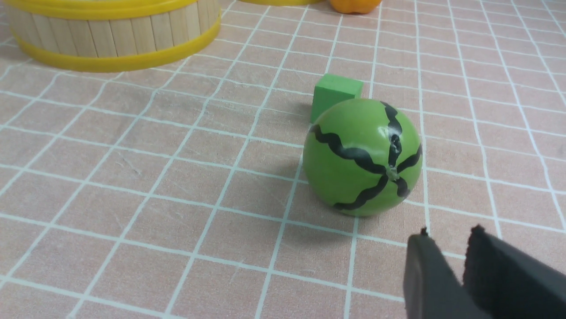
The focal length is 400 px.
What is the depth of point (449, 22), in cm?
51.8
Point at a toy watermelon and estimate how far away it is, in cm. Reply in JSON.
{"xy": [362, 152], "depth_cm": 23.1}
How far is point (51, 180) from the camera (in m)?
0.297
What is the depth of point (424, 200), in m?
0.292
